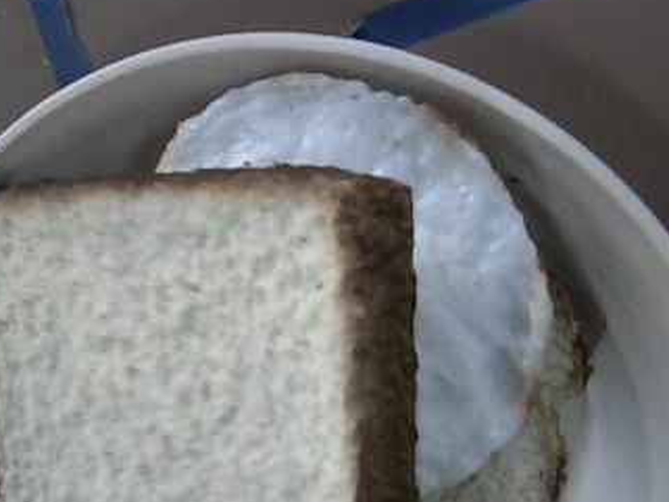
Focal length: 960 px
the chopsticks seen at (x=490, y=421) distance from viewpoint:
Chopsticks not found.
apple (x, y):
Not found.
estimated 3D distance, the spot at pixel (x=636, y=436) to the spot at pixel (x=86, y=459):
11.3 centimeters.
depth reading for the spot at pixel (x=447, y=78):
18.3 centimeters.
